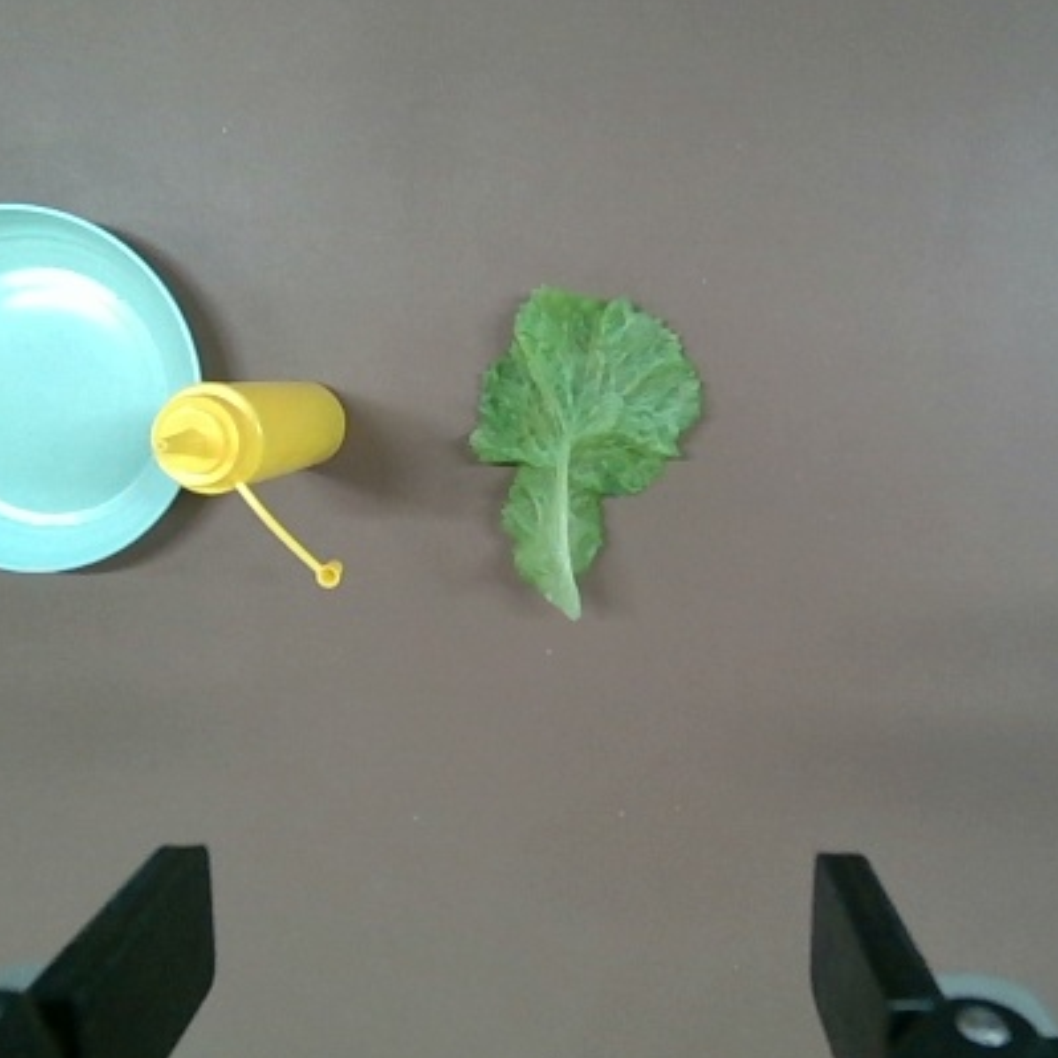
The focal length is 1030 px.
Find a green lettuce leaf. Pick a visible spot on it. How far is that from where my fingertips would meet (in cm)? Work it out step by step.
Where the fingertips would meet: at (522, 876), depth ~ 16.4 cm
Green lettuce leaf: at (592, 399), depth ~ 54.8 cm
Forward = object depth - fingertip depth = 54.8 - 16.4 = 38.4 cm
Right of the fingertips ~ 1.2 cm
Down from the fingertips ~ -11.5 cm
Straight-line distance = sqrt(forward**2 + right**2 + down**2) = sqrt(38.4**2 + 1.2**2 + (-11.5)**2) = 40.1 cm
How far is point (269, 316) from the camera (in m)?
0.566
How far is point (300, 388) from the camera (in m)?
0.527
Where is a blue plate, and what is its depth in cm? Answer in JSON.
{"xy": [14, 353], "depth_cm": 56.7}
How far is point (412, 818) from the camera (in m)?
0.604
